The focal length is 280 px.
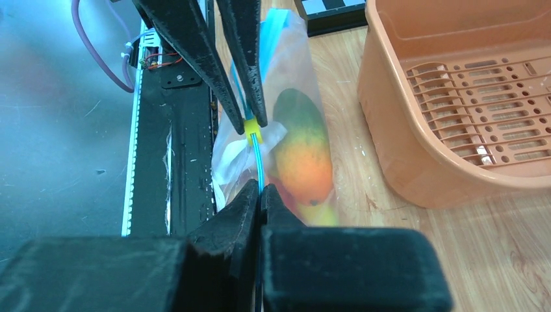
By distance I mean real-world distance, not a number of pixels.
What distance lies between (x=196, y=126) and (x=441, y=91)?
38.3 centimetres

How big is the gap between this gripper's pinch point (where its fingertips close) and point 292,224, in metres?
0.061

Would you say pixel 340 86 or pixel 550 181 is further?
pixel 340 86

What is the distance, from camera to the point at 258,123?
15.4cm

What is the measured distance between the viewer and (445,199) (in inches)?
11.88

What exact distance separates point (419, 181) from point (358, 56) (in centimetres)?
27.6

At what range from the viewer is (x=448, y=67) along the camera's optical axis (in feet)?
1.441

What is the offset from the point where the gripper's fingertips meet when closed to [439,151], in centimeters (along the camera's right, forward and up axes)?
(14.1, 7.4, 2.1)

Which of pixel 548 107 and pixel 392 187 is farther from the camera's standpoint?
pixel 548 107

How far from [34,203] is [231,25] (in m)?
0.459

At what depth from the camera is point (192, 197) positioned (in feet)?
1.299

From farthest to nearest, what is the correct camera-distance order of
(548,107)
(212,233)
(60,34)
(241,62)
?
(60,34) > (548,107) > (241,62) > (212,233)

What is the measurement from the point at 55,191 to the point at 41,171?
1.85 inches

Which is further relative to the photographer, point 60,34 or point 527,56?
point 60,34

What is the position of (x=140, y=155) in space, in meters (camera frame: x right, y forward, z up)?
(-0.203, 0.425, -0.001)

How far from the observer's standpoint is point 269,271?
32 millimetres

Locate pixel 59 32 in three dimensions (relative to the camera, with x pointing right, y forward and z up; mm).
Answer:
(-432, 558, 248)

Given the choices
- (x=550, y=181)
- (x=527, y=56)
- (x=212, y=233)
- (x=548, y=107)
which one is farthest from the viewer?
(x=527, y=56)

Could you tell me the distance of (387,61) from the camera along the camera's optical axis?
0.268 metres

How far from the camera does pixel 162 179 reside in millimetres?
407

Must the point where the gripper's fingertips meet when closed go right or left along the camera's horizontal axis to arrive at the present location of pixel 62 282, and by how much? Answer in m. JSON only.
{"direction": "left", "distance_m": 0.018}

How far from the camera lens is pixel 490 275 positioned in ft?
1.088

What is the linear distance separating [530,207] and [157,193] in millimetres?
504

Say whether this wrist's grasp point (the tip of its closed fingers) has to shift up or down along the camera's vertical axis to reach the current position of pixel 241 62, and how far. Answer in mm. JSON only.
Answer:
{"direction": "up", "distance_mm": 60}

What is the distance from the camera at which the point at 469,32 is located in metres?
0.418

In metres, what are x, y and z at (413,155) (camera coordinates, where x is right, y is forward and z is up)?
(0.138, 0.271, -0.001)

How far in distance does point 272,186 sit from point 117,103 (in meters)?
0.435
